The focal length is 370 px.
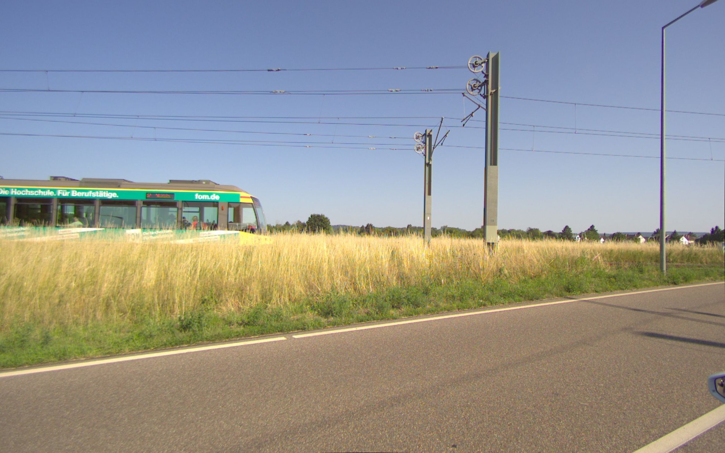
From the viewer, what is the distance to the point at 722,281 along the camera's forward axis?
11.4 meters

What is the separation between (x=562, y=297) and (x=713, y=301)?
312cm

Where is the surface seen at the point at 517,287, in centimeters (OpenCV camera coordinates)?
(357, 130, 872)

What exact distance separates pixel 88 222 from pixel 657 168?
74.0ft

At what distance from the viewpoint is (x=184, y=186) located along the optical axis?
16.9 meters

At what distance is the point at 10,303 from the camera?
17.9ft

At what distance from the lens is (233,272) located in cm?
734

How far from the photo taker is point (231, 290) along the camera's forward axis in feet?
22.5

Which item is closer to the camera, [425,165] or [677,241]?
[425,165]

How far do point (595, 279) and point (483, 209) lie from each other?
3.88 m

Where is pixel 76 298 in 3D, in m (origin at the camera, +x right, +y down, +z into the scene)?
(-4.66, 1.07, 5.99)

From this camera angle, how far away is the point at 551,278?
31.9 feet

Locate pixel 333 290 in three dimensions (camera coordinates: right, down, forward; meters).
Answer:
(-0.66, 1.23, 7.77)

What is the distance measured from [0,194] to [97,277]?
15092 mm

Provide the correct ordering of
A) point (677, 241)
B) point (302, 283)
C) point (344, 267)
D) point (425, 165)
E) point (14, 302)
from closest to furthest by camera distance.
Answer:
point (14, 302)
point (302, 283)
point (344, 267)
point (425, 165)
point (677, 241)

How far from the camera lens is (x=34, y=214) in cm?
1639

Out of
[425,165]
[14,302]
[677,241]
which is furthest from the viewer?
[677,241]

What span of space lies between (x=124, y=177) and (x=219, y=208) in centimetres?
436

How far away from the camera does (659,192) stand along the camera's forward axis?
12.6m

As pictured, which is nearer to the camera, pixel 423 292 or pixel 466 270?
pixel 423 292

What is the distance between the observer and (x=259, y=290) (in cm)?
725

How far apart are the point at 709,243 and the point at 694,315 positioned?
74.0 feet
